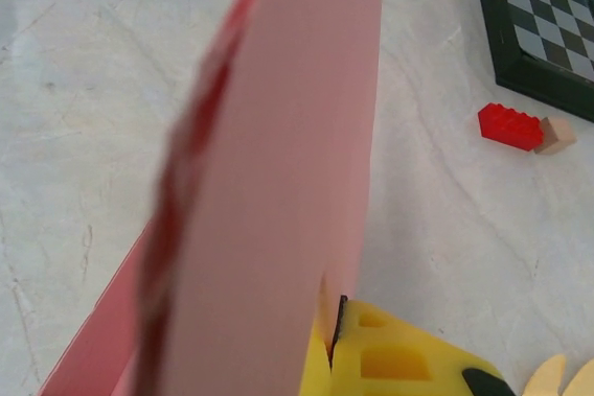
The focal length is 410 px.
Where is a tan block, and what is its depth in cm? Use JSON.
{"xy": [555, 135], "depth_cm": 41.9}
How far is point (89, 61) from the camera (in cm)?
28.4
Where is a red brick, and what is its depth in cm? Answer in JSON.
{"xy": [510, 125], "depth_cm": 41.3}
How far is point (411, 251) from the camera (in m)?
0.320
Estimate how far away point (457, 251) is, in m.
0.337
